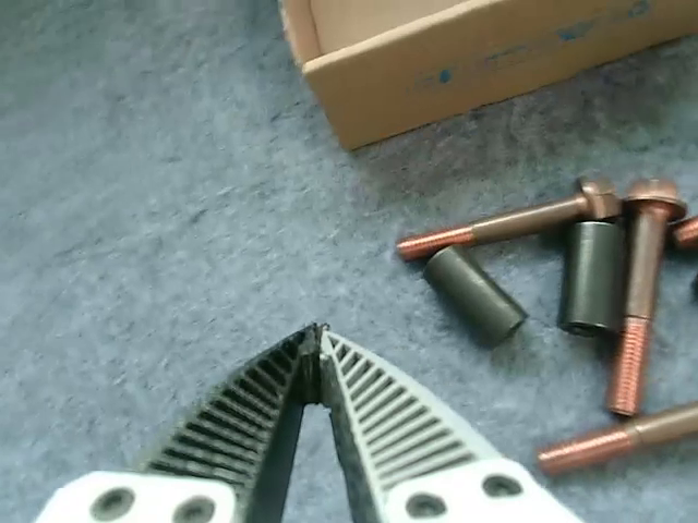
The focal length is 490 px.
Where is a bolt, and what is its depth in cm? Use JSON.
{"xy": [597, 202], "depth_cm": 15.9}
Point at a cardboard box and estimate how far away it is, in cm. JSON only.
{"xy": [390, 65], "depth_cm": 16.2}
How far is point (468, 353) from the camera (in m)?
0.17
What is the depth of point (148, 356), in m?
0.20
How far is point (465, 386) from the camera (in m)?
0.17
